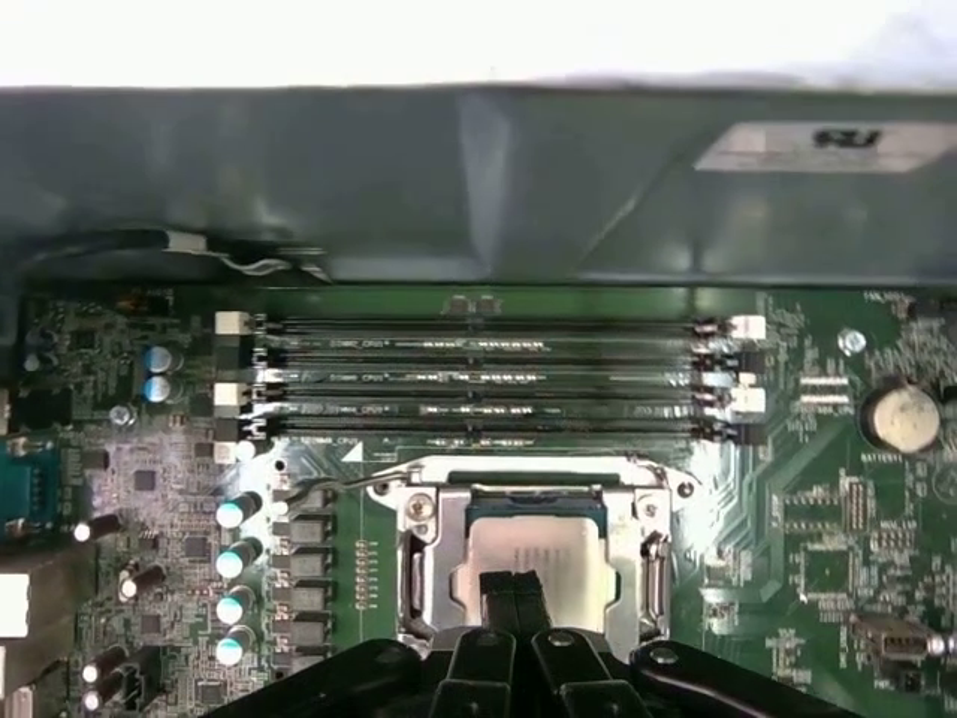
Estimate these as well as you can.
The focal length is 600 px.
Camera distance of the coin battery? Measure in cm.
Answer:
18
From this photo, how wide is the coin battery? Measure in cm.
Answer:
2
How far from the camera would you say the cpu is? Measure in cm.
Answer:
18
What is the direct line distance between the coin battery at pixel (900,415) and the cpu at pixel (539,543)? Measure in cm.
Answer:
12
